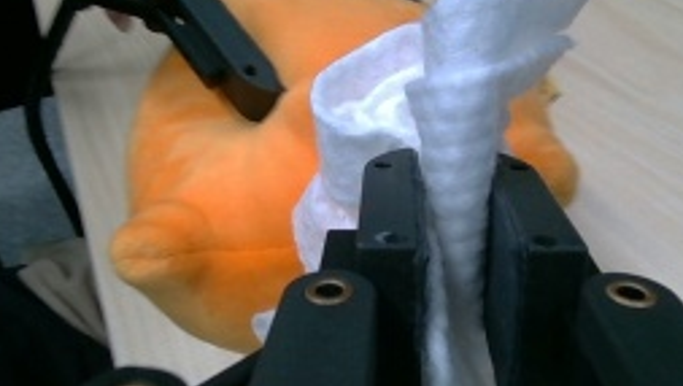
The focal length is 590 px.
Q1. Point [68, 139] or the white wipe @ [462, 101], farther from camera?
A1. The farther one is point [68, 139].

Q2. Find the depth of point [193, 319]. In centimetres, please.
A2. About 14.1 centimetres from the camera.

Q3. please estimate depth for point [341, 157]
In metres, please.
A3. 0.105 metres, roughly.

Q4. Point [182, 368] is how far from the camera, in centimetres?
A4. 20.2 centimetres from the camera.

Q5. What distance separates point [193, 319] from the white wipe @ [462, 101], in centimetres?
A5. roughly 8.6 centimetres

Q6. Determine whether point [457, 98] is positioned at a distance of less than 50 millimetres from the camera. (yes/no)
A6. No.

